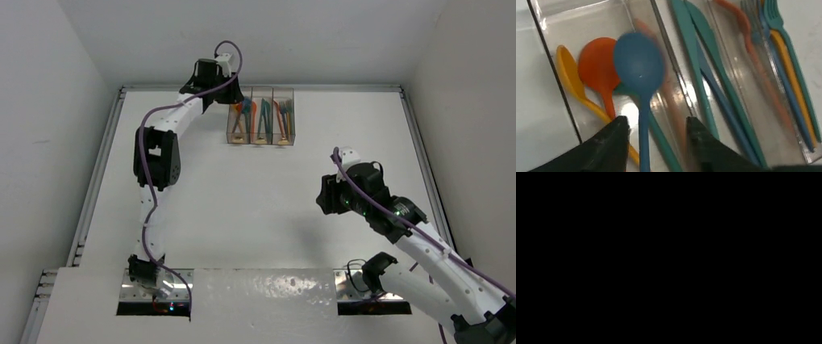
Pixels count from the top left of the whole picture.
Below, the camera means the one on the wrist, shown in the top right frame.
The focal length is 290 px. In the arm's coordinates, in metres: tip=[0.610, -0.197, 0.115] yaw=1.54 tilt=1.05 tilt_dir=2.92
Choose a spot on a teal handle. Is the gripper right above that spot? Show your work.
Teal handle: pixel (665, 146)
Where the gripper would land: (622, 126)
Offset right in the image: about 0.037 m
Offset up in the image: about -0.018 m
Image right, in the arm's axes = (cos(yaw), sin(yaw)) = (cos(1.54), sin(1.54)) = (0.031, 1.000)
Image up, in the arm's axes = (-sin(yaw), cos(yaw)) = (-1.000, 0.031)
Move = offset right * image right + offset up * image up = 0.037 * (0.031, 1.000) + (-0.018) * (-1.000, 0.031) = (0.019, 0.036) m
Target = tip + move = (0.610, -0.197) + (0.019, 0.036) = (0.629, -0.161) m
Length of the move = sqrt(0.019^2 + 0.036^2) = 0.041 m
Lined up (within 0.02 m)? 0.041 >= 0.02, so no
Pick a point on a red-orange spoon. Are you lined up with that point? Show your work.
Red-orange spoon: pixel (600, 64)
Where the gripper would land: (622, 126)
Offset right in the image: about -0.022 m
Offset up in the image: about 0.046 m
Image right, in the arm's axes = (cos(yaw), sin(yaw)) = (cos(1.54), sin(1.54)) = (0.031, 1.000)
Image up, in the arm's axes = (-sin(yaw), cos(yaw)) = (-1.000, 0.031)
Move = offset right * image right + offset up * image up = -0.022 * (0.031, 1.000) + 0.046 * (-1.000, 0.031) = (-0.047, -0.021) m
Target = tip + move = (0.610, -0.197) + (-0.047, -0.021) = (0.563, -0.218) m
Length of the move = sqrt((-0.047)^2 + (-0.021)^2) = 0.051 m
Lined up (within 0.02 m)? 0.051 >= 0.02, so no
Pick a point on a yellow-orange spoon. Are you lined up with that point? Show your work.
Yellow-orange spoon: pixel (569, 67)
Where the gripper would land: (622, 126)
Offset right in the image: about -0.044 m
Offset up in the image: about 0.042 m
Image right, in the arm's axes = (cos(yaw), sin(yaw)) = (cos(1.54), sin(1.54)) = (0.031, 1.000)
Image up, in the arm's axes = (-sin(yaw), cos(yaw)) = (-1.000, 0.031)
Move = offset right * image right + offset up * image up = -0.044 * (0.031, 1.000) + 0.042 * (-1.000, 0.031) = (-0.043, -0.043) m
Target = tip + move = (0.610, -0.197) + (-0.043, -0.043) = (0.567, -0.240) m
Length of the move = sqrt((-0.043)^2 + (-0.043)^2) = 0.061 m
Lined up (within 0.02 m)? 0.061 >= 0.02, so no
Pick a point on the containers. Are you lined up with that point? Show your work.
Containers: pixel (821, 57)
Where the gripper would land: (622, 126)
Offset right in the image: about 0.184 m
Offset up in the image: about 0.064 m
Image right, in the arm's axes = (cos(yaw), sin(yaw)) = (cos(1.54), sin(1.54)) = (0.031, 1.000)
Image up, in the arm's axes = (-sin(yaw), cos(yaw)) = (-1.000, 0.031)
Move = offset right * image right + offset up * image up = 0.184 * (0.031, 1.000) + 0.064 * (-1.000, 0.031) = (-0.058, 0.186) m
Target = tip + move = (0.610, -0.197) + (-0.058, 0.186) = (0.552, -0.011) m
Length of the move = sqrt((-0.058)^2 + 0.186^2) = 0.195 m
Lined up (within 0.02 m)? 0.195 >= 0.02, so no
